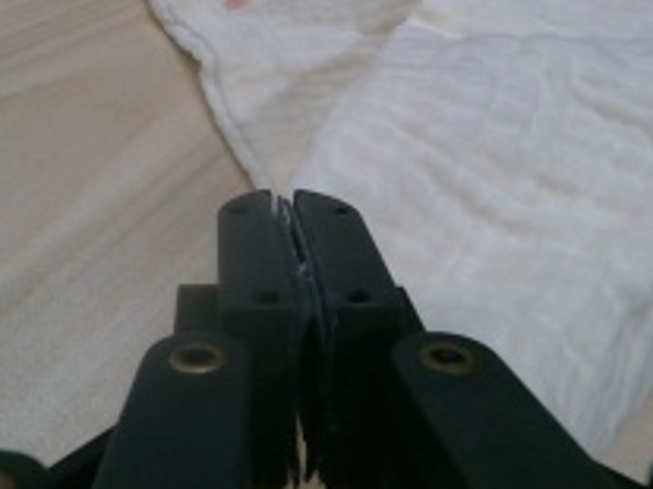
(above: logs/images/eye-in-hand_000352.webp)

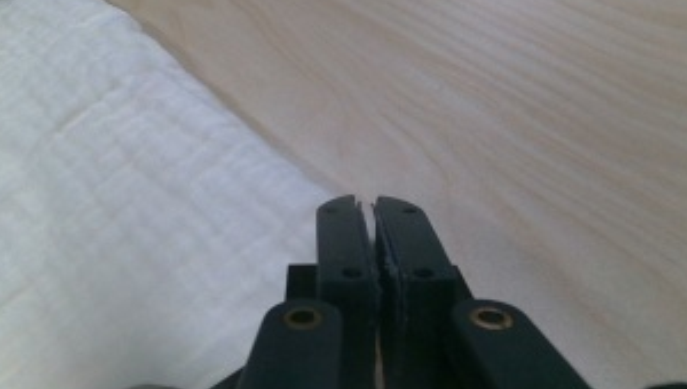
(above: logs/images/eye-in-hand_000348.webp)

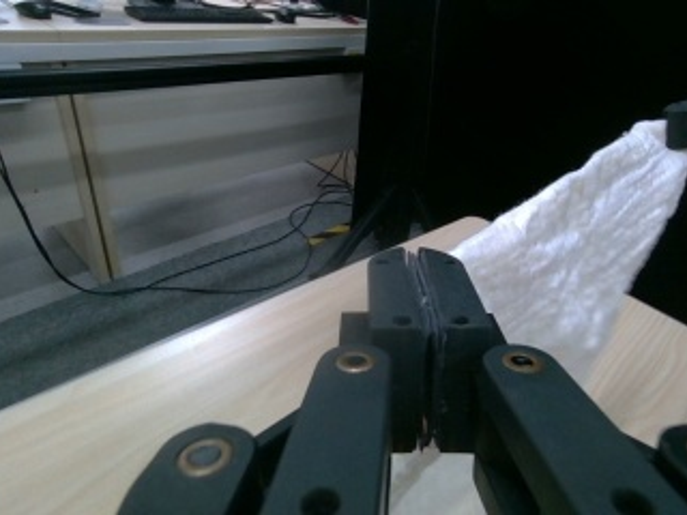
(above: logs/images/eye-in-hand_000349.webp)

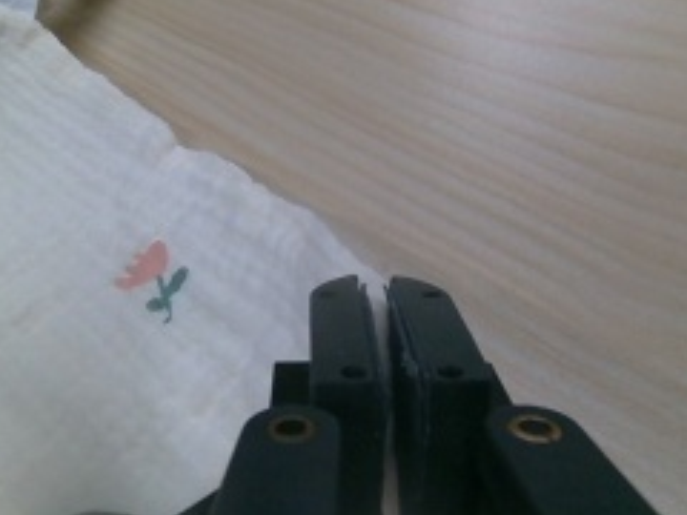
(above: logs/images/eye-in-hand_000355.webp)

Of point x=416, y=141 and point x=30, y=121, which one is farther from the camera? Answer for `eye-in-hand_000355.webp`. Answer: point x=30, y=121
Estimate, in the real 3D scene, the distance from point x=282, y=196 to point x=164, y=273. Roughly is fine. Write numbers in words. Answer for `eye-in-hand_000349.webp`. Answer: sixty-seven centimetres
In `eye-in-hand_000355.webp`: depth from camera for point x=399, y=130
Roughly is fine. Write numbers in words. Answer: eighteen centimetres
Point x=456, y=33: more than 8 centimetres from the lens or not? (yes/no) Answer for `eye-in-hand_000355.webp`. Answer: yes
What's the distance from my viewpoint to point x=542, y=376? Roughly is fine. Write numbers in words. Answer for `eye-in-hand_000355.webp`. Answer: thirteen centimetres
